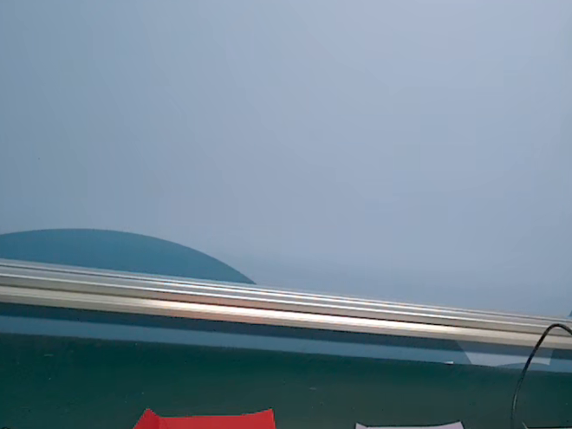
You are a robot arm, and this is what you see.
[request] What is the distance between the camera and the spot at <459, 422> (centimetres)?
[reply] Approximately 58.4cm.
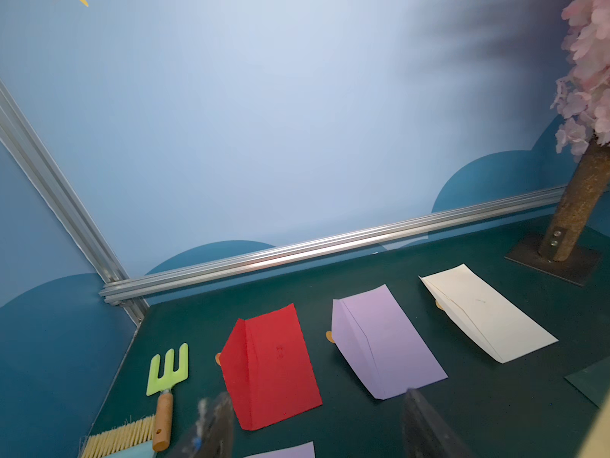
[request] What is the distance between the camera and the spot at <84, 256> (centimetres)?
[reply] Approximately 53.2cm.
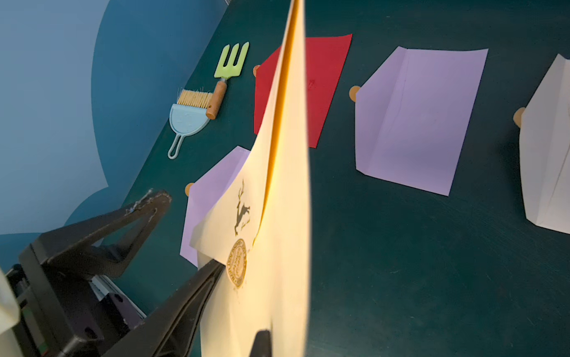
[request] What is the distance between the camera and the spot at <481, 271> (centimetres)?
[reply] Approximately 35.4cm.
